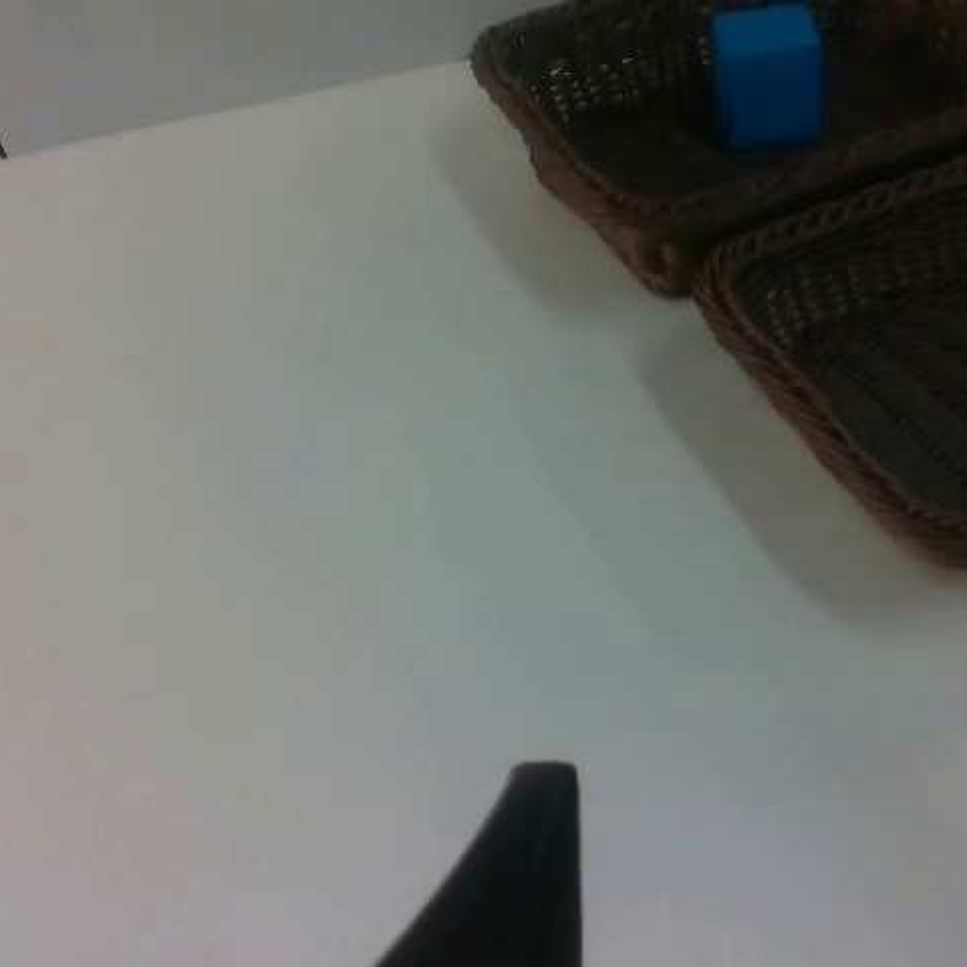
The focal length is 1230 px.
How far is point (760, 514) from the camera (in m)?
0.514
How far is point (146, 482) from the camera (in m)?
0.536
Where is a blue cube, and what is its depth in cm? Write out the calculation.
Location: (766, 75)
Edges: (713, 80), (820, 75)
Apparent size = √((820 - 713)² + (80 - 75)²) = 107 px
Real size ≈ 5.4 cm
Depth = focal length · real size / apparent size = 1230 · 5.4 / 107 = 62.1 cm
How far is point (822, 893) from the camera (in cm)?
41.0
